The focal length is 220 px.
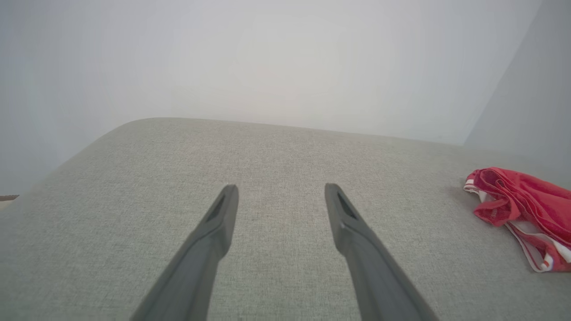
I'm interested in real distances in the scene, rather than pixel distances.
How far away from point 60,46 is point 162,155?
0.593m

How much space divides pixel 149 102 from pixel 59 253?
0.590m

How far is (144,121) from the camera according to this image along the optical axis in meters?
0.478

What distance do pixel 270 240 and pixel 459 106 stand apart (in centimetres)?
78.3

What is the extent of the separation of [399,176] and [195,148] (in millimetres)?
341

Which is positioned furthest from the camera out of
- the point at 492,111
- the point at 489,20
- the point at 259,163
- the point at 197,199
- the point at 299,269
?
the point at 492,111

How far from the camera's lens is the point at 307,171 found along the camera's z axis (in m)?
0.334

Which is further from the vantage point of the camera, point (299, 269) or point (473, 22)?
point (473, 22)

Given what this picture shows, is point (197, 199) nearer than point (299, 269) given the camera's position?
No

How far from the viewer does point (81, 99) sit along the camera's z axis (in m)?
0.652

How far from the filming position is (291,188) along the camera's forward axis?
298mm

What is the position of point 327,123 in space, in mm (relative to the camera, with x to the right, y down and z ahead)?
(132, -152, 709)

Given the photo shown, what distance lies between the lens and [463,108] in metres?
0.686

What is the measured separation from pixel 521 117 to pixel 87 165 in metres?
1.192

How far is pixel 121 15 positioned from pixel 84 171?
0.484 meters

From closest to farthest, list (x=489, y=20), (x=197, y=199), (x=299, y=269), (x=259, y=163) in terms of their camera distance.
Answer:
(x=299, y=269)
(x=197, y=199)
(x=259, y=163)
(x=489, y=20)

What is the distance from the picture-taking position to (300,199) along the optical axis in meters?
0.282

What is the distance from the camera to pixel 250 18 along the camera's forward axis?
54.8 centimetres

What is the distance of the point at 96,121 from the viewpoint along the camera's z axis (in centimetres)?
69.1

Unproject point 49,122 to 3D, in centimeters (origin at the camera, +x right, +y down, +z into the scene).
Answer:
(-80.6, -16.0, 68.9)

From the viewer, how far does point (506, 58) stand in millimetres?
601

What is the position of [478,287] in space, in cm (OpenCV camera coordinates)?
(19.6, 12.1, 21.3)

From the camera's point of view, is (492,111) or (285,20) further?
(492,111)
